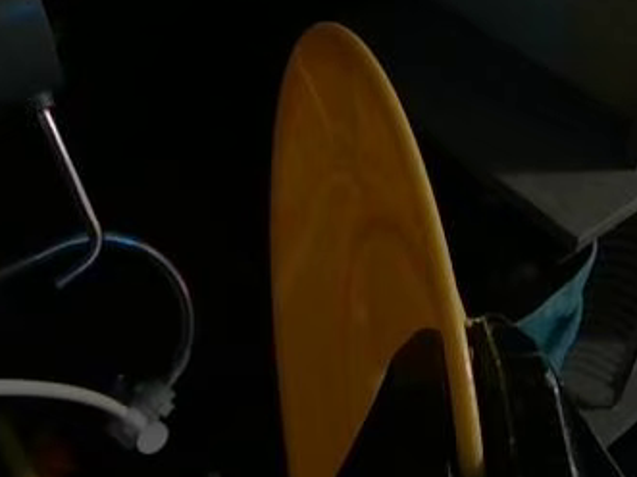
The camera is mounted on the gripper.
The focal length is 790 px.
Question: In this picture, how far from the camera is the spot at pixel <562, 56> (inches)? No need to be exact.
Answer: Maybe 23 in.

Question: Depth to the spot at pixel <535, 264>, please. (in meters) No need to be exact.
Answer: Maybe 0.61 m.

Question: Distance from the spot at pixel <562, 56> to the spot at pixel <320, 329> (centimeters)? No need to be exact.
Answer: They're about 47 cm apart.

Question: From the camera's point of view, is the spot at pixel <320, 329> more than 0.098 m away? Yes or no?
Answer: yes

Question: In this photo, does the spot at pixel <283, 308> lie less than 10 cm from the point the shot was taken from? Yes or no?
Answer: no

